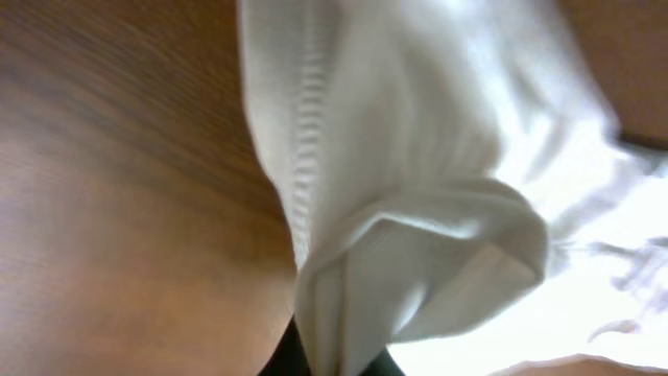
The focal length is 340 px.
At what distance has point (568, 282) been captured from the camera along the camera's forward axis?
208 mm

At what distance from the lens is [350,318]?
0.250ft

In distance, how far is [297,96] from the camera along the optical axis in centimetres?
13.0

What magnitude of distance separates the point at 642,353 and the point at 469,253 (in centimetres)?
20.8

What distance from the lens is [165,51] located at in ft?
0.382

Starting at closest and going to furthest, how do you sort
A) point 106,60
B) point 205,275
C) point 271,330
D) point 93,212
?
point 106,60, point 93,212, point 205,275, point 271,330

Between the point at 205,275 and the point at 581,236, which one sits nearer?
the point at 205,275

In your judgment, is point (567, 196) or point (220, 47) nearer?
point (220, 47)

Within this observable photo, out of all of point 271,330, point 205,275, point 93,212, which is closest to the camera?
point 93,212

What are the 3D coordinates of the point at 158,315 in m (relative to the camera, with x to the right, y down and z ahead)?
(-0.088, 0.063, 0.167)

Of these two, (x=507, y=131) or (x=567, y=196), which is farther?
(x=567, y=196)

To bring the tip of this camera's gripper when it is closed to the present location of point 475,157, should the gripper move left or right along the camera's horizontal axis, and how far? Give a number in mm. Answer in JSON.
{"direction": "right", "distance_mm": 65}

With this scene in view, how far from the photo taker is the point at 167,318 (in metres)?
0.169

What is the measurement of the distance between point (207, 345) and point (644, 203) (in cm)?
25.4

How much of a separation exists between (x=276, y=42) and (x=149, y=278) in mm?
120

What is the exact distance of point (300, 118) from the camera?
134 millimetres

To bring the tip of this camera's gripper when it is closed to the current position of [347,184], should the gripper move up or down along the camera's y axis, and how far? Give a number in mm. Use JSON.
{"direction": "up", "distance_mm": 36}

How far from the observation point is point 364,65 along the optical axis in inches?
5.07

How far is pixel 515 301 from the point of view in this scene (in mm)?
200

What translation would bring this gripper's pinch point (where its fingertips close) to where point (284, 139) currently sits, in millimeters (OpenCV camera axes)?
(-20, -54, 42)

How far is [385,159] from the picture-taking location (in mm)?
147

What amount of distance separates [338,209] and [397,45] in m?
0.070

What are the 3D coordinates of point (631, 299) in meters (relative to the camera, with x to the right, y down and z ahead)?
(0.201, 0.075, 0.228)

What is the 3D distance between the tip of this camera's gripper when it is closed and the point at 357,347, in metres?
0.032

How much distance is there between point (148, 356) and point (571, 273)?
247mm

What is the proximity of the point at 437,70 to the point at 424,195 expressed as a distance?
5.5 cm

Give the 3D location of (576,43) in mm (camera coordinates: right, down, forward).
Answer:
(102, -62, 142)
